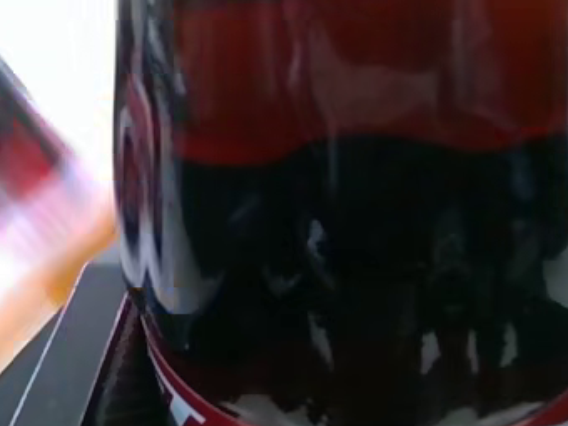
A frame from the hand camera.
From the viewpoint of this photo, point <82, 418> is 0.057 metres away.
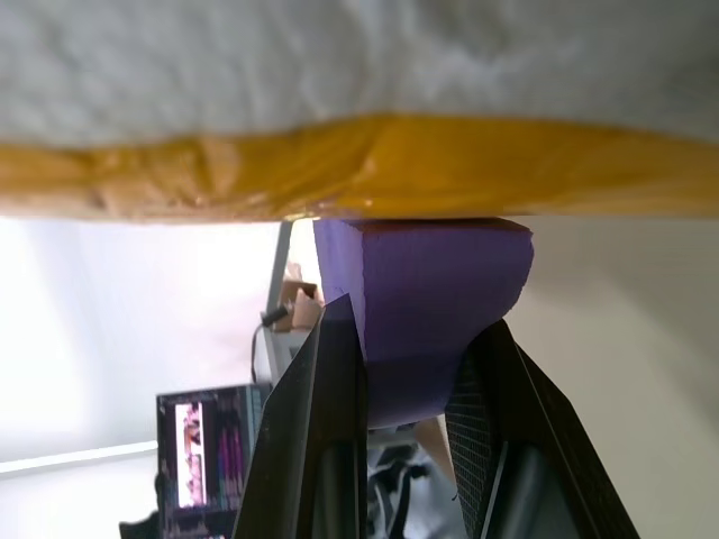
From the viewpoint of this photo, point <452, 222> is 0.063 metres away.
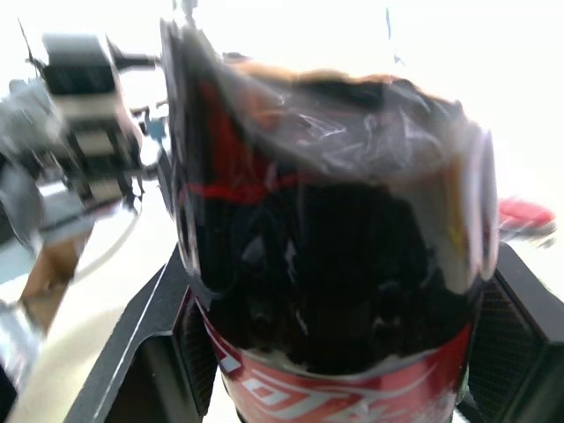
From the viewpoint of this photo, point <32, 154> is 0.215 metres away.
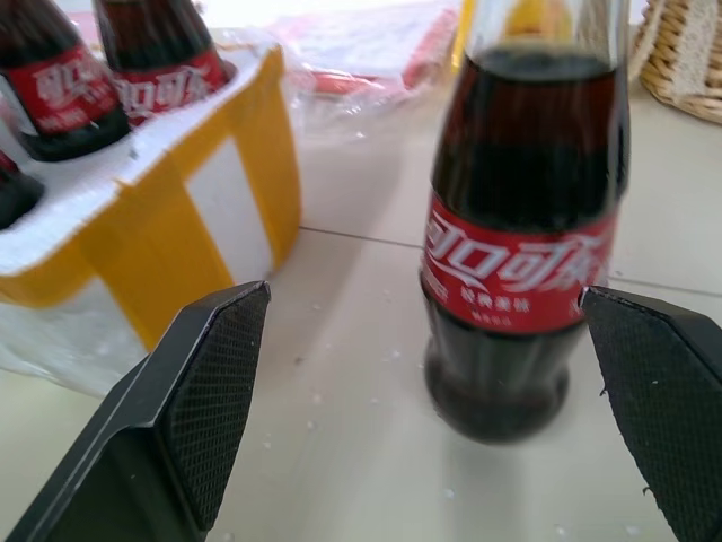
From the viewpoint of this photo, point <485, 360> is 0.151 metres away.
